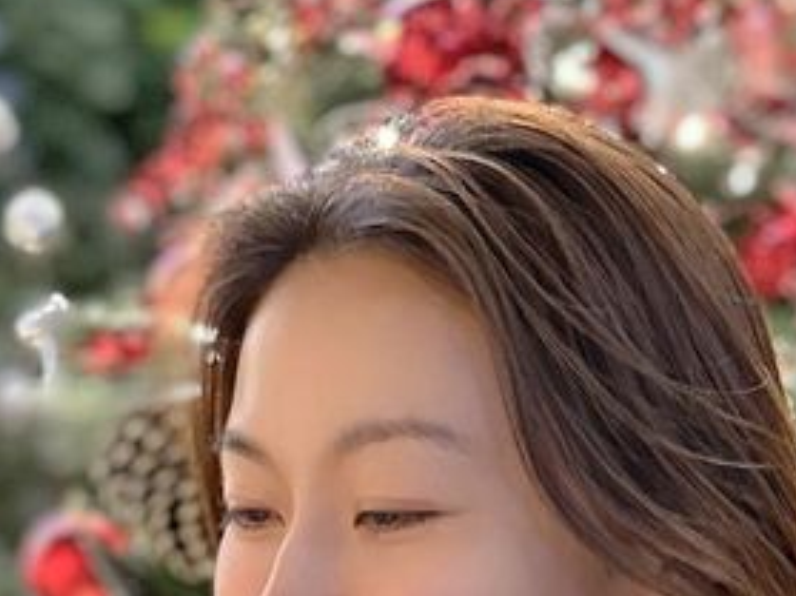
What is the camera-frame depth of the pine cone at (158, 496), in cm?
160.1
